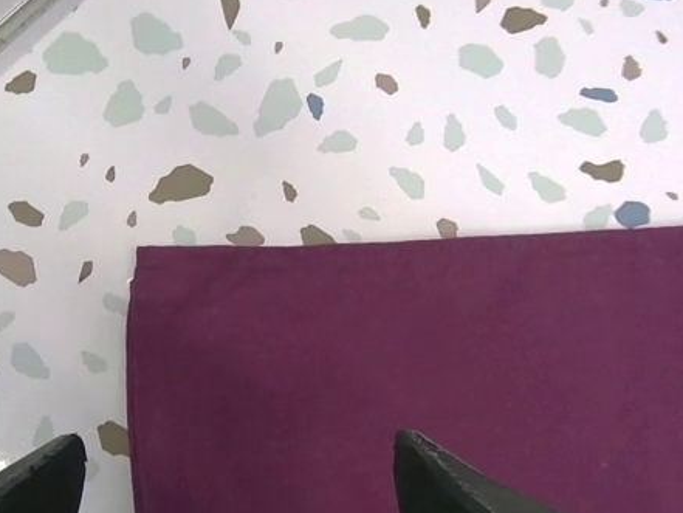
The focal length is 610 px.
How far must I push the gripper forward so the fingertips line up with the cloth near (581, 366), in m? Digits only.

0.071

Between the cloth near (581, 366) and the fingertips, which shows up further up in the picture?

the cloth near (581, 366)

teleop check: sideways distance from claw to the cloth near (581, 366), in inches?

right: 5.2

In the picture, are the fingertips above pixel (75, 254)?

no

